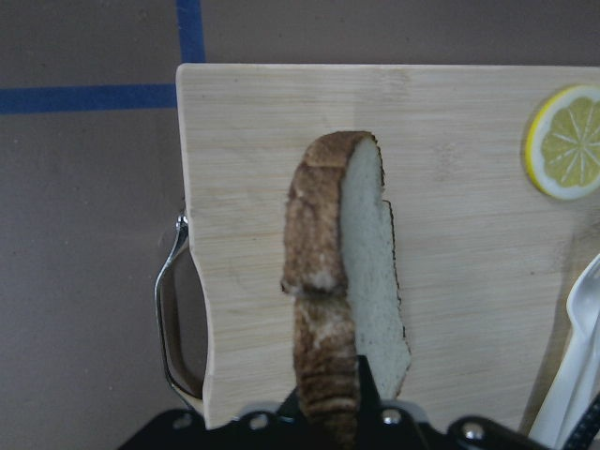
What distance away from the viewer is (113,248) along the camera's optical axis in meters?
0.20

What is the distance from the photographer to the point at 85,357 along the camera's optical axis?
0.692 ft

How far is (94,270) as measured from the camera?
0.659ft

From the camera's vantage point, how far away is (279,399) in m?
0.23

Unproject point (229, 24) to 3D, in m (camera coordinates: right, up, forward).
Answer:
(-0.033, 0.085, 0.186)

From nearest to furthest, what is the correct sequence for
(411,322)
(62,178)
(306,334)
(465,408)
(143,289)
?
(306,334), (62,178), (143,289), (411,322), (465,408)

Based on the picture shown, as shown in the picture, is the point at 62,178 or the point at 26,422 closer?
the point at 62,178

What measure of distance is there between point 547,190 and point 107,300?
0.23 meters

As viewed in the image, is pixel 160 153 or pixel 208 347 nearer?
pixel 160 153

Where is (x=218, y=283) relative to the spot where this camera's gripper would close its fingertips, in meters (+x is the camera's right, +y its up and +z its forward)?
(-0.051, 0.031, 0.041)

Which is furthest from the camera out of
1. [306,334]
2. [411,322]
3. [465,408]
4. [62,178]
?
[465,408]

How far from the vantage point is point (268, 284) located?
0.678 feet

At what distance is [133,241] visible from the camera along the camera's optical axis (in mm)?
201

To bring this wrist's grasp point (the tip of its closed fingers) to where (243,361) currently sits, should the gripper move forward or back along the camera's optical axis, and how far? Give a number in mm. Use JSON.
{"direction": "forward", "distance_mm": 55}

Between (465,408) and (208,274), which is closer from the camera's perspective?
(208,274)

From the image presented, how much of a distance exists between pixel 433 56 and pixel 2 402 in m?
0.27

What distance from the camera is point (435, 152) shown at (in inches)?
8.31

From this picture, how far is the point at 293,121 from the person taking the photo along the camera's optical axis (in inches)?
7.50

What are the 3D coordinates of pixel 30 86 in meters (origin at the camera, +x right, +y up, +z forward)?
(-0.112, 0.055, 0.176)

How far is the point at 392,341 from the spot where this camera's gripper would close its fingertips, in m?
0.03

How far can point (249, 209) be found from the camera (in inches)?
7.70

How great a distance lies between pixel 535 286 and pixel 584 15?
14.7 centimetres

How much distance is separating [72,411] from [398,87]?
0.22 m

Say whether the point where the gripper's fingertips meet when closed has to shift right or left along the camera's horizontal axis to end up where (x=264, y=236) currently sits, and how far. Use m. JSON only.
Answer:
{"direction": "left", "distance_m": 0.030}

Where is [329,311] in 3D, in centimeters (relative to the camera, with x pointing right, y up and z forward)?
(0.6, -2.4, 11.5)

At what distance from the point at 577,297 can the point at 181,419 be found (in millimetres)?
237
